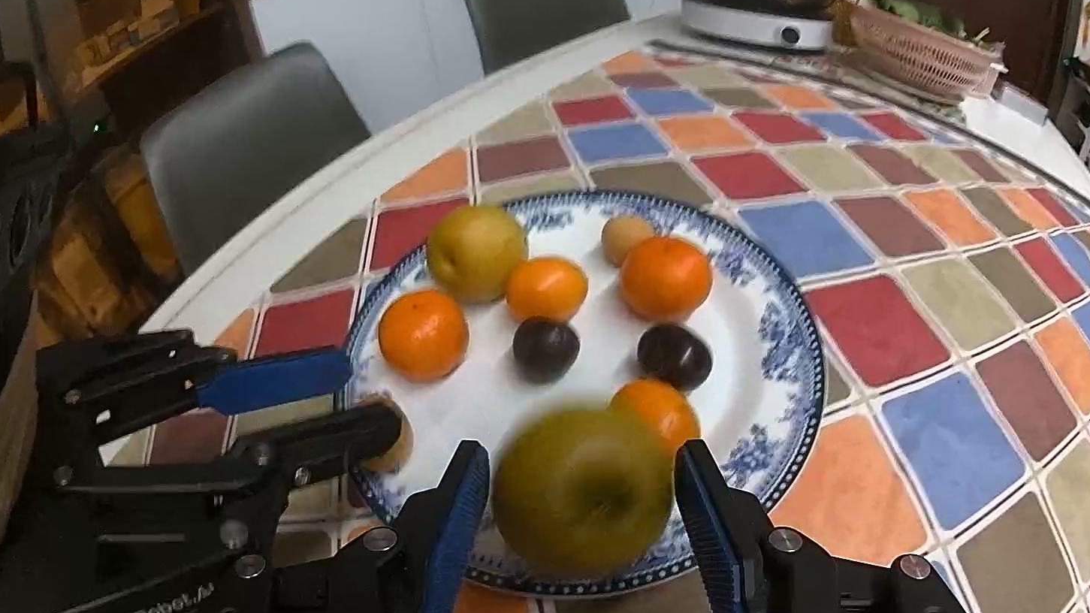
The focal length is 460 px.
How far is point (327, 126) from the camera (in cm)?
64.1
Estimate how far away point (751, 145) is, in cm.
33.6
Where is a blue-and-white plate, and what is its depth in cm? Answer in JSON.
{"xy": [760, 401], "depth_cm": 17.3}
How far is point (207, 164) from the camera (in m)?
0.519
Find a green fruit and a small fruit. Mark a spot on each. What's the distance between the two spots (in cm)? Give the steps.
Green fruit: pixel (476, 246), depth ≈ 20.2 cm
Small fruit: pixel (422, 327), depth ≈ 18.2 cm
Offset in the image plane ≈ 4.1 cm
Depth offset = 20.2 − 18.2 = 2.0 cm
Distance = √(offset in the image plane² + depth offset²) = √(4.1² + 2.0²) = 4.6 cm
